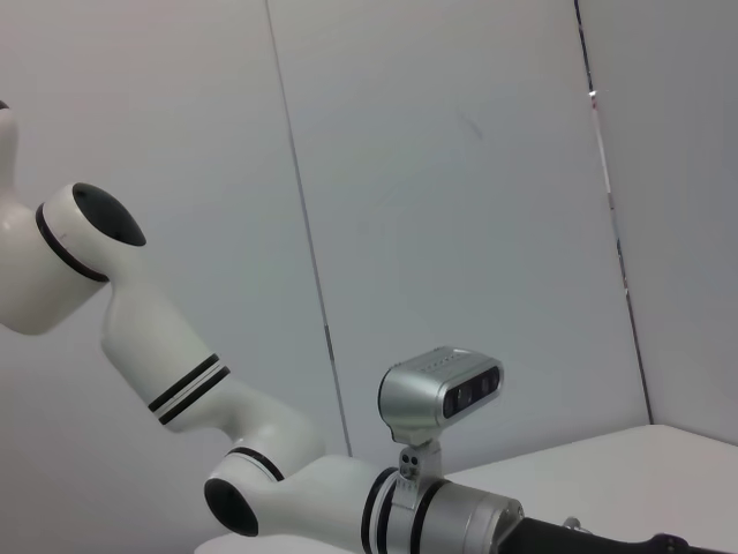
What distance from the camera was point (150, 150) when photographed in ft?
2.893

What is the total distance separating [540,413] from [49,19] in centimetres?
81.2

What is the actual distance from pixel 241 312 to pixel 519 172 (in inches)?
16.54

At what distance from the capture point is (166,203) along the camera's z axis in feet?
2.900

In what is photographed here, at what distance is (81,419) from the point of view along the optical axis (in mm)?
860

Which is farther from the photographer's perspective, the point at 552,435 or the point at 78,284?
the point at 552,435

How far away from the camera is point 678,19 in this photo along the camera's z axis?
0.790m

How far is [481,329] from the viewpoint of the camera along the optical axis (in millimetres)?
952

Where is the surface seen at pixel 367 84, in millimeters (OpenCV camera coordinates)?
(-13, -257, 929)

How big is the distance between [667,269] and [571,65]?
309 millimetres

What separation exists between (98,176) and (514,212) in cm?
54.2

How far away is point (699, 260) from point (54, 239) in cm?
69.7

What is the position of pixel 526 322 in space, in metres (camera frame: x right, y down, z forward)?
(0.206, 0.060, 0.963)

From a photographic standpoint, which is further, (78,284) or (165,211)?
(165,211)

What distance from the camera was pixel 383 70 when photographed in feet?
3.058

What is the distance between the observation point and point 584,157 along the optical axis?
0.974m

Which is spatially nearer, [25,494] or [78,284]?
[78,284]

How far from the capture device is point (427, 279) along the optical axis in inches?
36.98

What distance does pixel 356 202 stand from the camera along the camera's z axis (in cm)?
92.4

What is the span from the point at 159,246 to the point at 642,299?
645 millimetres

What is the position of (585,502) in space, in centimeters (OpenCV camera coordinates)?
(22.4, 24.1, 75.8)
